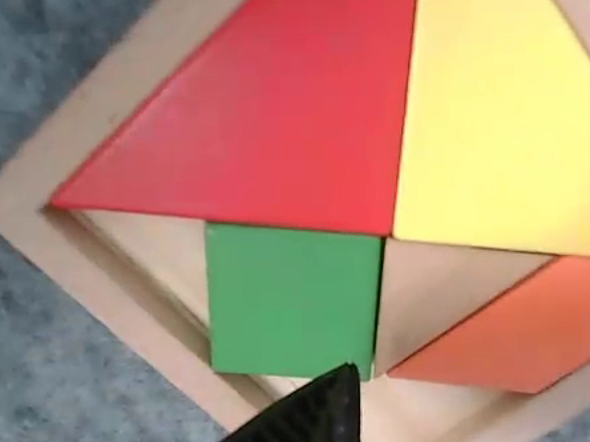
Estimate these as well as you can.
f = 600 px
(1) What's the green square's width, in metres? Answer in JSON.
Solution: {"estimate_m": 0.04}
(2) please estimate depth for the yellow triangle at <520, 141>
Measure in metres. Answer in JSON.
Solution: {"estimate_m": 0.12}
(3) The red triangle at <293, 104> is how far from the camera, in metres? Answer in JSON.
Solution: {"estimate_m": 0.12}
